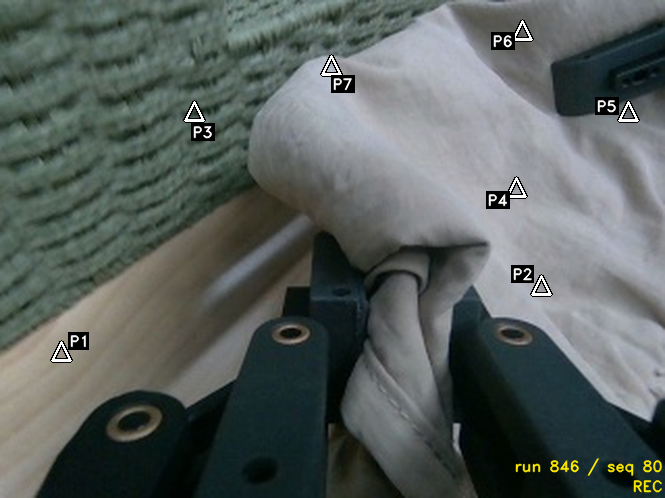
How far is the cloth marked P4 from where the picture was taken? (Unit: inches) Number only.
6.9
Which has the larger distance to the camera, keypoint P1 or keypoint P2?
keypoint P2
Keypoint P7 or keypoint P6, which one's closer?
keypoint P7
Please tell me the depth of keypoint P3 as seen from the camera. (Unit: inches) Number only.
5.8
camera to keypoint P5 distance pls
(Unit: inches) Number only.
7.6
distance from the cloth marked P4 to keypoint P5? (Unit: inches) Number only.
2.7
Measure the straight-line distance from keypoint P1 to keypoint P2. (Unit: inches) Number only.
6.7
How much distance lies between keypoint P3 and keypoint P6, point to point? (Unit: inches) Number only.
5.1
